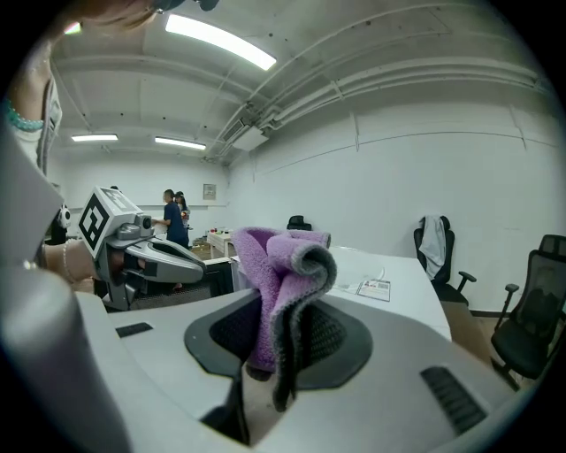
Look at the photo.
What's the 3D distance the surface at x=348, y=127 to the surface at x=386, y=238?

Straight line: 170.5 centimetres.

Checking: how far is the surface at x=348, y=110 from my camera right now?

Around 161.1 centimetres.

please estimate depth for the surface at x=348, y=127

About 166.4 centimetres from the camera.

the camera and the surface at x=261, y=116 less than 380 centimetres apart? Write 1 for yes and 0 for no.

1

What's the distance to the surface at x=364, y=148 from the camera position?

Roughly 155.4 centimetres.

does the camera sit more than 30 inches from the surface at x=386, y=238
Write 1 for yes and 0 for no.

1

